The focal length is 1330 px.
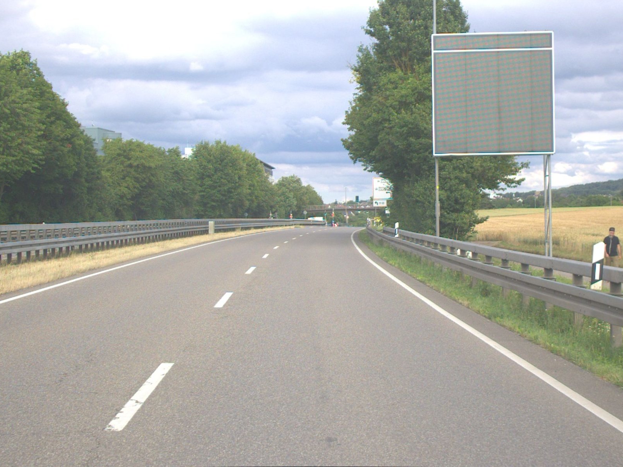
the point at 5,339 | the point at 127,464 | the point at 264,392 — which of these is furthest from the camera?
the point at 5,339

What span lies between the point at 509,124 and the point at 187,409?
100 ft

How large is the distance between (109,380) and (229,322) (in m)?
6.26

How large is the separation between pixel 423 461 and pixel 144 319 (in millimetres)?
10834

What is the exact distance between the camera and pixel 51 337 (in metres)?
15.8

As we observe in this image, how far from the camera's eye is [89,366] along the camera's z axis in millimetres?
12942

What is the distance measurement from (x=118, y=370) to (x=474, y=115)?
2835 cm

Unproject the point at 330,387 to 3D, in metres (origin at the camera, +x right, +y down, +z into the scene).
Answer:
(0.16, 1.33, 11.52)

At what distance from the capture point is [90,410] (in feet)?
33.2

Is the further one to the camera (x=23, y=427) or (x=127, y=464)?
(x=23, y=427)

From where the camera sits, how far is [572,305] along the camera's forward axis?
16.6 metres

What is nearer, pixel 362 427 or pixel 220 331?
pixel 362 427

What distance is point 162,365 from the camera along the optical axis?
13159mm

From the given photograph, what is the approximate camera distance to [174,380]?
12.0 metres

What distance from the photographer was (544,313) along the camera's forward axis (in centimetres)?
2002

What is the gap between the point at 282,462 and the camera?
8030mm

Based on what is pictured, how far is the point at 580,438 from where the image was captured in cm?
906

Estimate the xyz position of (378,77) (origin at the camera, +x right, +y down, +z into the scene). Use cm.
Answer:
(342, -793, 6821)

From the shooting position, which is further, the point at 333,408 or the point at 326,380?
the point at 326,380

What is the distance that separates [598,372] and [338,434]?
15.8 feet

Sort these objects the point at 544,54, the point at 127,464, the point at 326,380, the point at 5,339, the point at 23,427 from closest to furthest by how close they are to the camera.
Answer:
the point at 127,464 → the point at 23,427 → the point at 326,380 → the point at 5,339 → the point at 544,54

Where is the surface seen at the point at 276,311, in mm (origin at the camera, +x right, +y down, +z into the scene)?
(-539, 1179, 20418)

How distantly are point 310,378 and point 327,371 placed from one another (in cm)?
57
